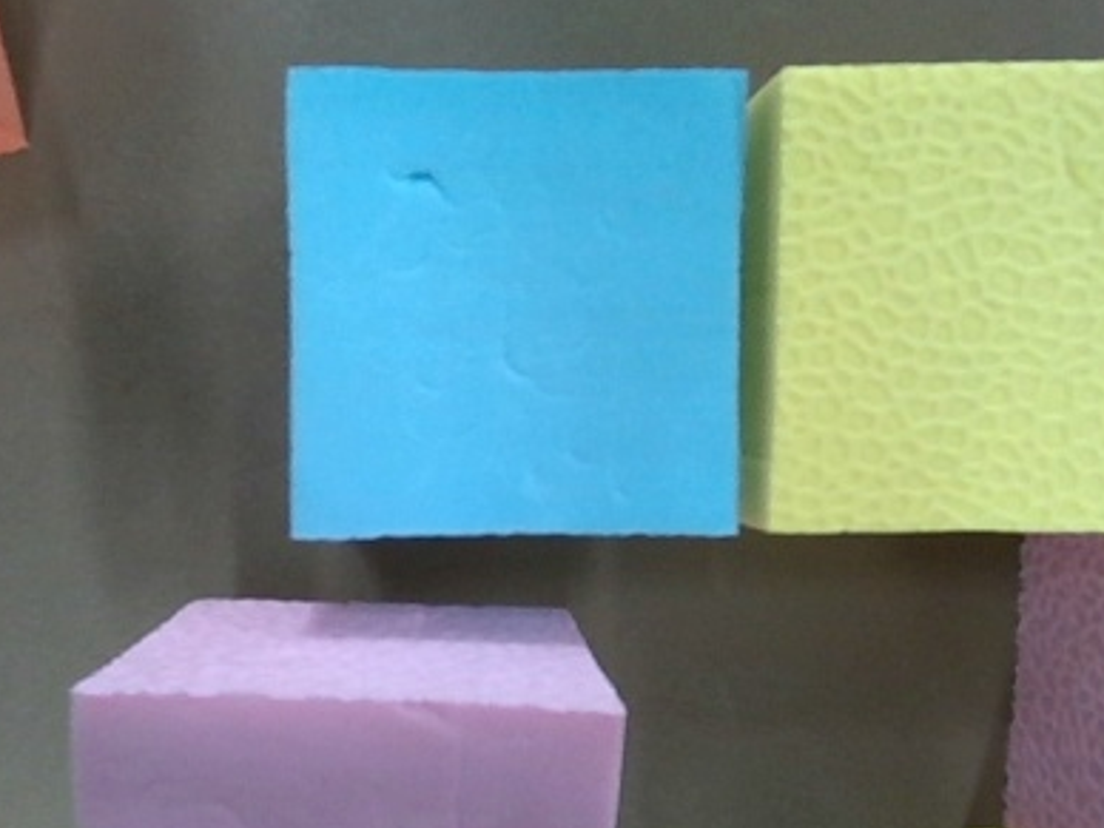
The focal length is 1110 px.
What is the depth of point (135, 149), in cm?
19.5
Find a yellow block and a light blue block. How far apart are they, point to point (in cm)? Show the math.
Yellow block: pixel (994, 246), depth ≈ 13.7 cm
Light blue block: pixel (513, 243), depth ≈ 13.9 cm
Offset in the image plane ≈ 6.0 cm
Depth offset = 13.9 - 13.7 = 0.2 cm
Total distance = sqrt(offset in the image plane^2 + depth offset^2) = sqrt(6.0^2 + 0.2^2) = 6.0 cm
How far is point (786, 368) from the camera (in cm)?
13.9
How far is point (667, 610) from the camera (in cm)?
20.5
